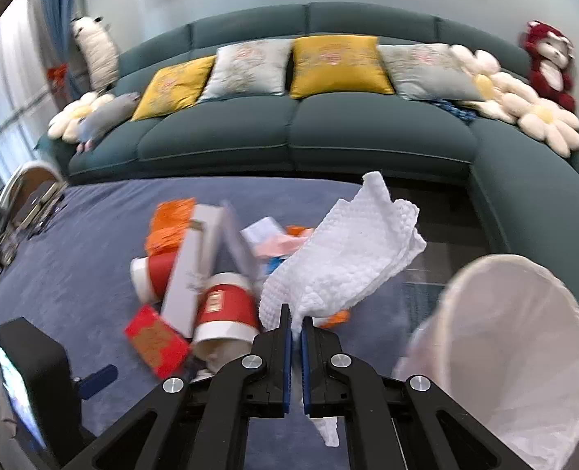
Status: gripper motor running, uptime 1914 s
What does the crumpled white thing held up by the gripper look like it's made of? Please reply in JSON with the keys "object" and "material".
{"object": "crumpled white sheet", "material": "thin paper, like a tissue"}

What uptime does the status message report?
The reported uptime is 1914 s.

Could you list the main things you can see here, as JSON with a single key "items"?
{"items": ["sofa", "cushions", "plush toys", "crumpled white tissue", "pile of mixed packaging", "white bin", "black gripper"]}

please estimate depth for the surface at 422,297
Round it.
Approximately 73 cm.

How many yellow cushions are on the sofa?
Two yellow cushions.

